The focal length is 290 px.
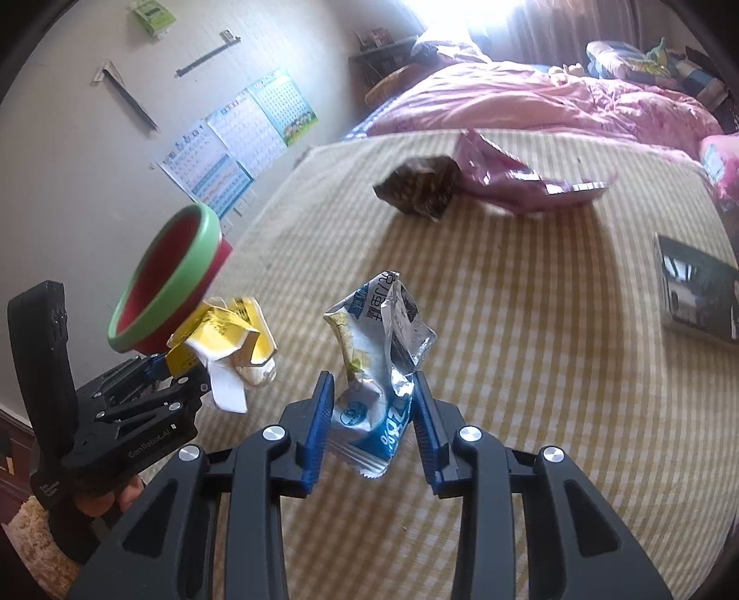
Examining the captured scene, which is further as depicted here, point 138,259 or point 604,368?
point 138,259

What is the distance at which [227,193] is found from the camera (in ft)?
4.893

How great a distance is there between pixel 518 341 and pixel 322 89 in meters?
2.466

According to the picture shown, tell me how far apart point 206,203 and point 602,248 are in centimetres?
179.5

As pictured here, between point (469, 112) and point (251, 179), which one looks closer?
point (469, 112)

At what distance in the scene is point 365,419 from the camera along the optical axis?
100 mm

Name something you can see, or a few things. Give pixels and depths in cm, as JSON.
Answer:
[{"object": "blue wrapper", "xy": [378, 350], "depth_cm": 11.3}]

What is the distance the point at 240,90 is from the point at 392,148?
5.854ft

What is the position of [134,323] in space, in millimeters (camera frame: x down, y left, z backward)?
(13, 262, -235)

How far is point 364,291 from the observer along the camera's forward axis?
5.05 inches

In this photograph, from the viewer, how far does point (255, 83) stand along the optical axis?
131.5cm

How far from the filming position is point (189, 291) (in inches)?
10.41

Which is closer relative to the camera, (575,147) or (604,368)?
(604,368)

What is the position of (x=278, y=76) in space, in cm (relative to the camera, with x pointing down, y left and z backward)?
(-167.3, 64.7, -141.7)

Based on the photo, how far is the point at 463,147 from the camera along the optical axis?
19.0cm

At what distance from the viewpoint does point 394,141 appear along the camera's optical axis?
299mm

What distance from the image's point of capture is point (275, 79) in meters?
1.415

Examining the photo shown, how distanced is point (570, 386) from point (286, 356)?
0.183 metres
